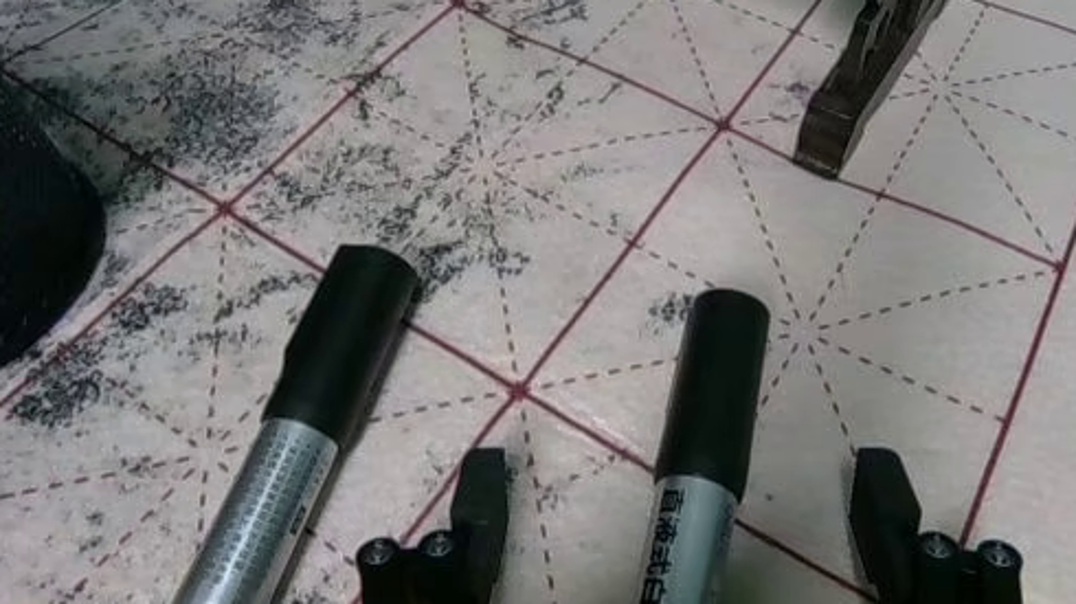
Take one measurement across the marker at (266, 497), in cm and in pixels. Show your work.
Physical size ≈ 1.6 cm
Endpoints: (233, 482), (309, 517)
Apparent size = √((309 − 233)² + (517 − 482)²) = 84 px
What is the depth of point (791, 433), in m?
0.193
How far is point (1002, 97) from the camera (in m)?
0.260
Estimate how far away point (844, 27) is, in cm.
28.0
